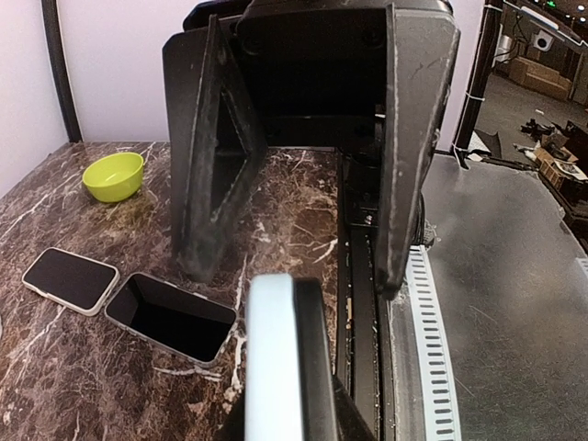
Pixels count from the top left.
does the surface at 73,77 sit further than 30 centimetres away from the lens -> Yes
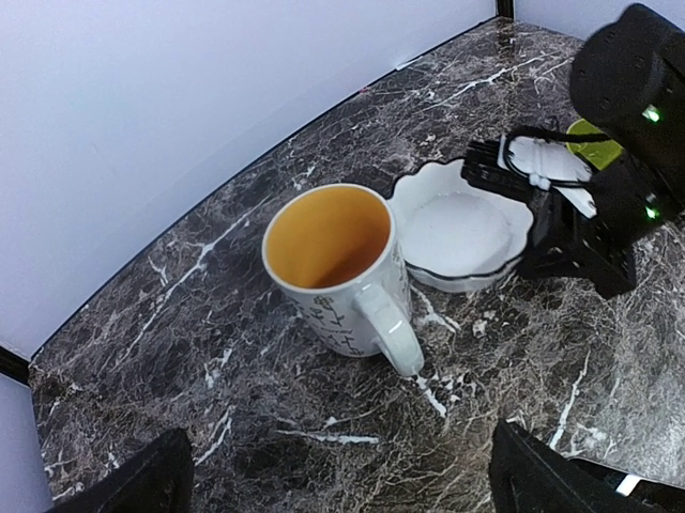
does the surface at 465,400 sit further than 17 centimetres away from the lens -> Yes
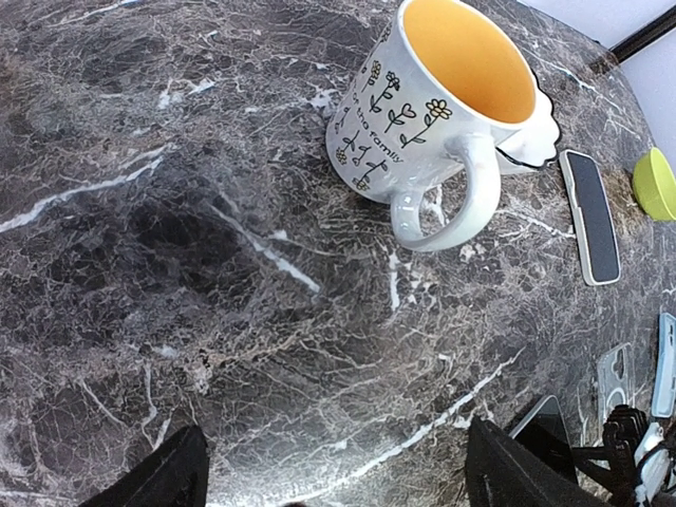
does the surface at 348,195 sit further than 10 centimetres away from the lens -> Yes
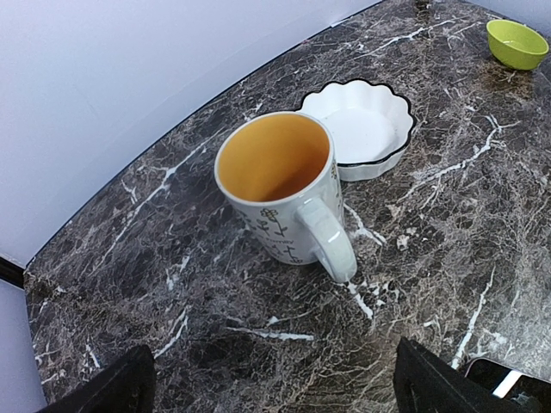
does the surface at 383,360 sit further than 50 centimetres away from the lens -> No
